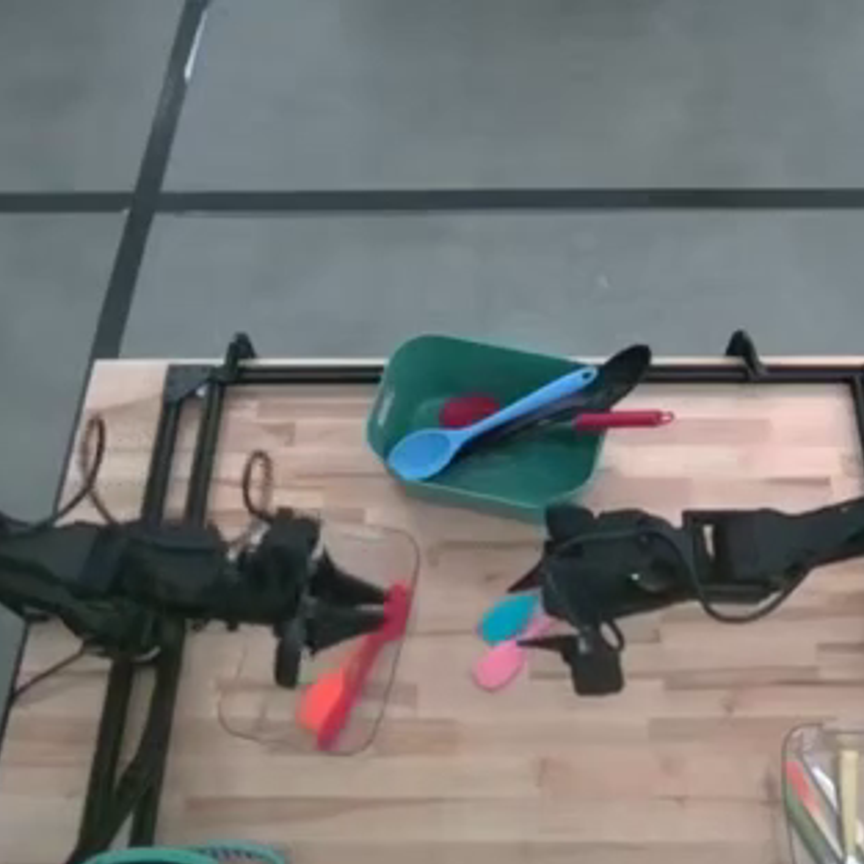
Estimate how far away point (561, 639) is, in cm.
84.0
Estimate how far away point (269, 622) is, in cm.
80.1
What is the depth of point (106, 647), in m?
0.914
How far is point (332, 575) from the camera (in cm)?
83.9
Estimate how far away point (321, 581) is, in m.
0.843
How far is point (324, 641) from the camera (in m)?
0.806
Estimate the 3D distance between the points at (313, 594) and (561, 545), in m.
0.247
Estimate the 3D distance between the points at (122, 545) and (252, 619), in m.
0.130
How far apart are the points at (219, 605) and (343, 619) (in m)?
0.110
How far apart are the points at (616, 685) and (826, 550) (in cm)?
24.0
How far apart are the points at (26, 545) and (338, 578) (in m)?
0.270
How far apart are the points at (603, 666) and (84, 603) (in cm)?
46.8
